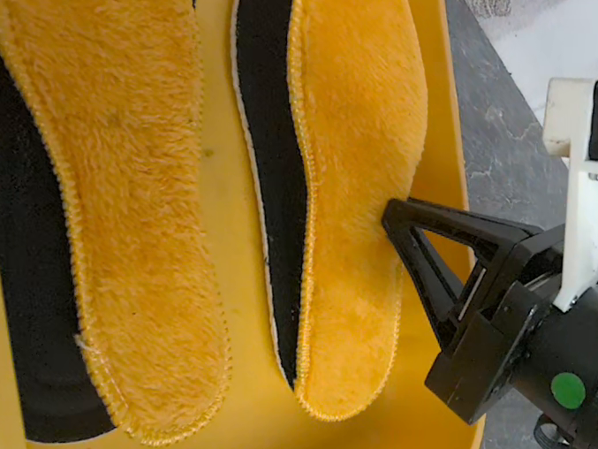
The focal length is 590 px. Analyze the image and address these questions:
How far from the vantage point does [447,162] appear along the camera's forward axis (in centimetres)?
33.8

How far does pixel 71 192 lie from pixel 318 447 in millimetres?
180

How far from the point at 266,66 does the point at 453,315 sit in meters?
0.152

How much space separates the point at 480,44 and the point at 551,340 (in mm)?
366

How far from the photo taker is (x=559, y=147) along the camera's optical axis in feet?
0.707

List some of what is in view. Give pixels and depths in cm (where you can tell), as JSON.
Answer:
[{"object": "orange-yellow insole", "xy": [107, 136], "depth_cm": 24.9}, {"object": "black insole", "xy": [25, 291]}]

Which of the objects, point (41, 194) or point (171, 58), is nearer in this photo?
point (41, 194)

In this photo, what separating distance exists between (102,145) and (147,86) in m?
0.031

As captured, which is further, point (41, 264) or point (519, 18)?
point (519, 18)

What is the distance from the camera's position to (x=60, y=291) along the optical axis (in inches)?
9.83

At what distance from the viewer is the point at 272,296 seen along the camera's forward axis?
30.8cm

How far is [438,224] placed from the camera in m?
0.274

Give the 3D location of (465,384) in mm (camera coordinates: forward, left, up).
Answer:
(235, -69, -62)

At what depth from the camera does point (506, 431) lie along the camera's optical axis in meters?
0.495

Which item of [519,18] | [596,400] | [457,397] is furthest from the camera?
[519,18]

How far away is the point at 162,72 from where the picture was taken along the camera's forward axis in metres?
0.267

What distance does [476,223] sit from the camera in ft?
0.855

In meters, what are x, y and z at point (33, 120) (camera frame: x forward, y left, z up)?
(0.245, 0.088, 0.034)
